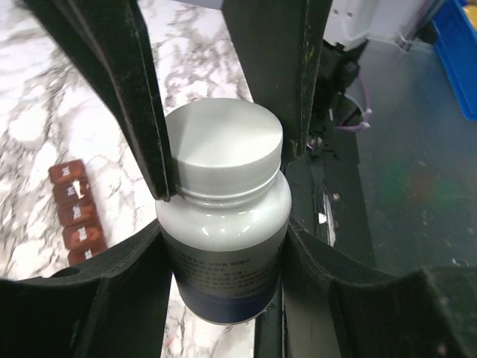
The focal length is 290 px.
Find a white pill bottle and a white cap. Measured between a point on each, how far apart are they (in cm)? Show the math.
White pill bottle: pixel (224, 225), depth ~ 8.9 cm
White cap: pixel (226, 141), depth ~ 8.4 cm
Offset across the image ~ 2.5 cm
Depth offset = 8.9 - 8.4 = 0.5 cm
Straight-line distance = sqrt(offset across the image**2 + depth offset**2) = sqrt(2.5**2 + 0.5**2) = 2.5 cm
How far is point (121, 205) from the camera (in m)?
0.367
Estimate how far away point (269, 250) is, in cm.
10.1
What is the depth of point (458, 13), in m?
0.639
